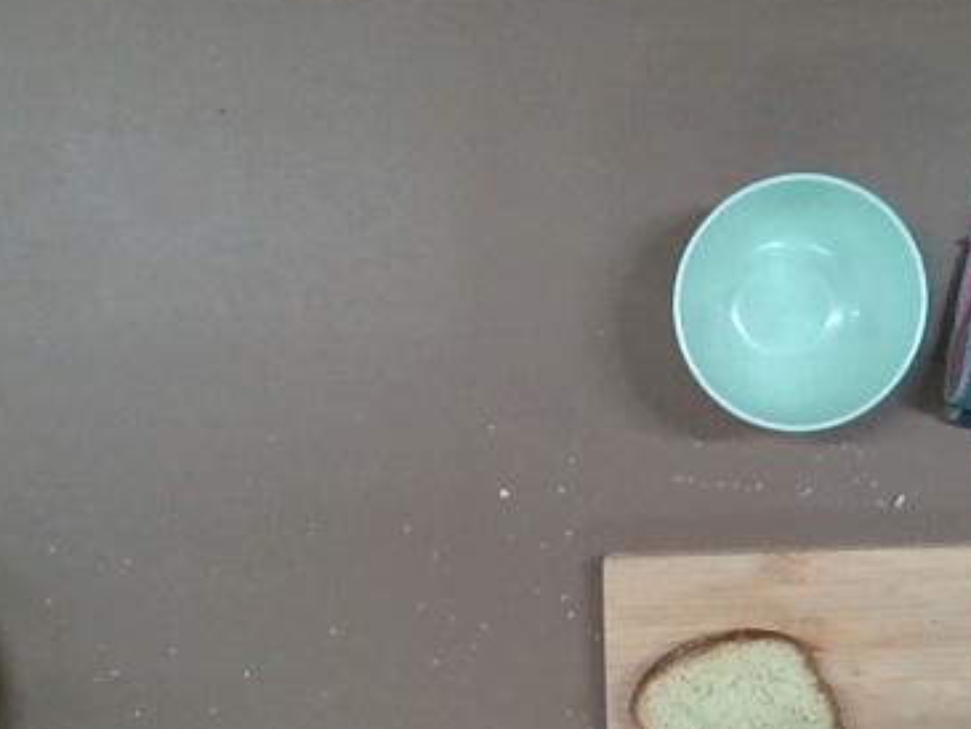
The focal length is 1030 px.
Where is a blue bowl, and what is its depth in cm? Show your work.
Location: (799, 307)
Edge pixels: (800, 174), (800, 429)
Size in the image = 429 - 174 = 255 px
Actual size: about 12.0 cm
Distance from the camera = focal length * actual size / size in the image = 1030 * 12.0 / 255 = 48.5 cm
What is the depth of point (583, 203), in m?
0.532
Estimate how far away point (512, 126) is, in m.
0.528
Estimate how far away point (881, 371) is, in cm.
49.3
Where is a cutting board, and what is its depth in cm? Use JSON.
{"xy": [940, 706], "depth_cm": 55.2}
